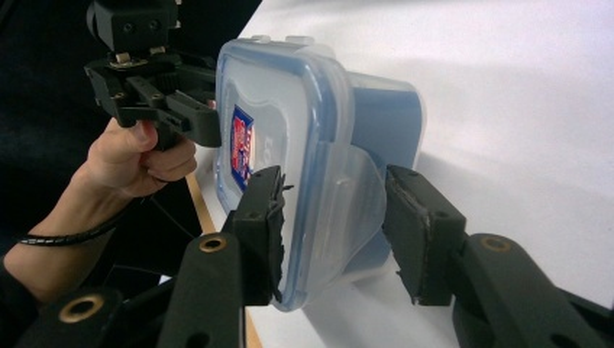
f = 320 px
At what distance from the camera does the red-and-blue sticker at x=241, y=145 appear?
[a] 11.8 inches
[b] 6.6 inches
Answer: b
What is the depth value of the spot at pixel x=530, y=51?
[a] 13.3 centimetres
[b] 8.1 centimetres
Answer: a
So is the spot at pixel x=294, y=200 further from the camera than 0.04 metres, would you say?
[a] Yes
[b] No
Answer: a
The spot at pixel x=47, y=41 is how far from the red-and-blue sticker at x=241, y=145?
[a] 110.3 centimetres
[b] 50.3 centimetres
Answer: a
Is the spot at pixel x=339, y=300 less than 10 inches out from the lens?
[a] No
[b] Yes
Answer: b
